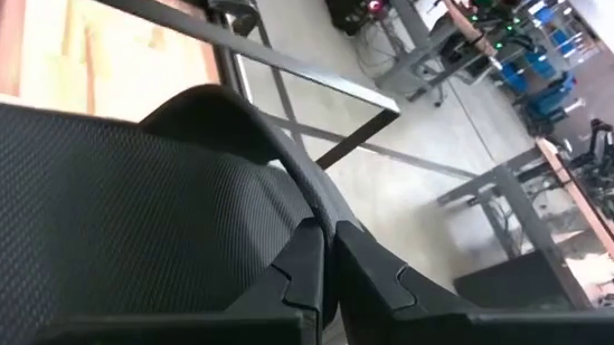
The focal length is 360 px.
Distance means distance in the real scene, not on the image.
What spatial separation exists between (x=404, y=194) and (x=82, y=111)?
241.4 cm

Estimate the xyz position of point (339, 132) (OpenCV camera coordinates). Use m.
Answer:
(0.207, -0.260, 2.361)

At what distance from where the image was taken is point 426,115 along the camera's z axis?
3696 millimetres

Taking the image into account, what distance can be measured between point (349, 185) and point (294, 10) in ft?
5.090

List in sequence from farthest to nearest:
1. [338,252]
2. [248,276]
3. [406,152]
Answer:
[406,152] → [248,276] → [338,252]

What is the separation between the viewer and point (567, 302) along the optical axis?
6.259 ft

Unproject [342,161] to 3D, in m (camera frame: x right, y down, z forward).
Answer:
(0.215, -0.068, 2.216)

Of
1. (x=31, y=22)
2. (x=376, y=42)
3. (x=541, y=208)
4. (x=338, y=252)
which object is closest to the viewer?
(x=338, y=252)

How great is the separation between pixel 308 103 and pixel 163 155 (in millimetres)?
2175

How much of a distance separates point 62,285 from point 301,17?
301.3 cm

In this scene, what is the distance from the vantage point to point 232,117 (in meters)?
0.144

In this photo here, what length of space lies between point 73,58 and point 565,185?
2.691 m

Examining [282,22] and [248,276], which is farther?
[282,22]

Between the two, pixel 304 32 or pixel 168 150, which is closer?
pixel 168 150

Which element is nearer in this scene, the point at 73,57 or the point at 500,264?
the point at 73,57

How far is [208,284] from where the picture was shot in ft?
0.429

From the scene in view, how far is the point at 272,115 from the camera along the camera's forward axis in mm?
1967

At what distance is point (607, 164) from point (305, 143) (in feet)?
6.769

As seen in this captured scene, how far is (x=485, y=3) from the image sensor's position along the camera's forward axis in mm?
2868

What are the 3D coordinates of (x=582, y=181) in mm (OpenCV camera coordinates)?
(1830, 60, 2433)

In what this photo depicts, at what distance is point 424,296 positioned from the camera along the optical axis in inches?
2.50

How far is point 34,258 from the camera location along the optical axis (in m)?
0.108

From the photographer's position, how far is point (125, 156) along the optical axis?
0.137 meters
